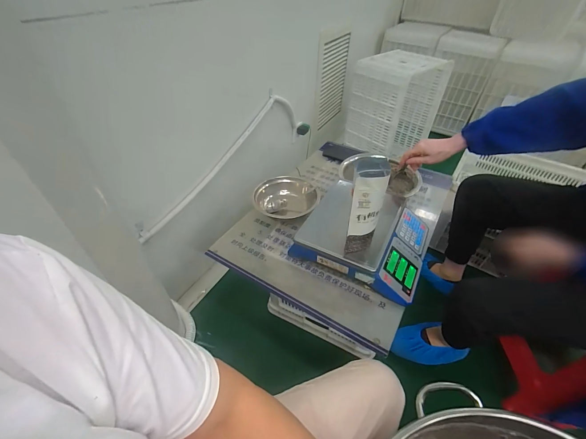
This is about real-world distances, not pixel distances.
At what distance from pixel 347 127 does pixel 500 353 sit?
1286 millimetres

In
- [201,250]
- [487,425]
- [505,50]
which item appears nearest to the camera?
[487,425]

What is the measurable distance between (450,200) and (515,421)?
90.8cm

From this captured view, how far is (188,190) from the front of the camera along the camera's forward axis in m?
0.811

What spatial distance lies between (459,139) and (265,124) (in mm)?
694

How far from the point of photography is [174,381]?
226 mm

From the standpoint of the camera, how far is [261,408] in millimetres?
317

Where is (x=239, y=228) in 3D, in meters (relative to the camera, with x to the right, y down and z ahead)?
(-0.172, 0.030, 0.900)

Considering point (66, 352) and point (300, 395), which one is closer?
point (66, 352)

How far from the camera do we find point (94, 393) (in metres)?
0.169

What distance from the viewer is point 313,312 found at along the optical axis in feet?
2.258

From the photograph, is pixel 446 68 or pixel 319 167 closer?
pixel 319 167

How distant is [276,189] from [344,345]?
0.593 metres

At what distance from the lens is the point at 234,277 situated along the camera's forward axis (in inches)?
44.55

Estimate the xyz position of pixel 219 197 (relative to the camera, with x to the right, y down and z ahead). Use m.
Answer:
(-0.276, -0.083, 1.049)

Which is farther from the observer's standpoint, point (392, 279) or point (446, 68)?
point (446, 68)

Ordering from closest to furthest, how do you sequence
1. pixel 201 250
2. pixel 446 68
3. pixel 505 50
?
1. pixel 201 250
2. pixel 446 68
3. pixel 505 50

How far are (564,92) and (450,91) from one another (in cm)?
160.1

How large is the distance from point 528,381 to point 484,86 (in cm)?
191.1

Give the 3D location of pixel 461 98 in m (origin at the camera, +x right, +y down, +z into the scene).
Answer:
(1.218, -0.875, 2.007)

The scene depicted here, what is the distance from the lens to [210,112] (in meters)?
0.615

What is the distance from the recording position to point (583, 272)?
1.784 feet

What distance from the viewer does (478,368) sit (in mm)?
927
